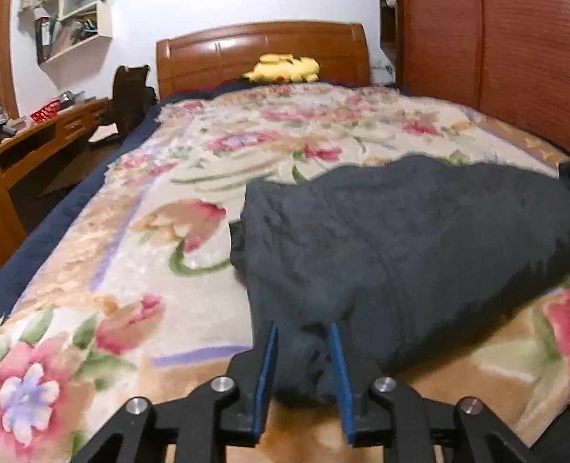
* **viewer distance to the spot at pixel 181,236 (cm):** 37.9
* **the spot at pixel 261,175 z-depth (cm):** 53.4
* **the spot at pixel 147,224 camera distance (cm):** 41.9
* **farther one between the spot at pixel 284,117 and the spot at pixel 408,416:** spot at pixel 284,117
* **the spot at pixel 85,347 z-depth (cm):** 21.4
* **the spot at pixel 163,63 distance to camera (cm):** 159.3
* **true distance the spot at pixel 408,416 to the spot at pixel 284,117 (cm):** 106.1
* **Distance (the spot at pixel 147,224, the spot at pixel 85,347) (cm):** 23.9
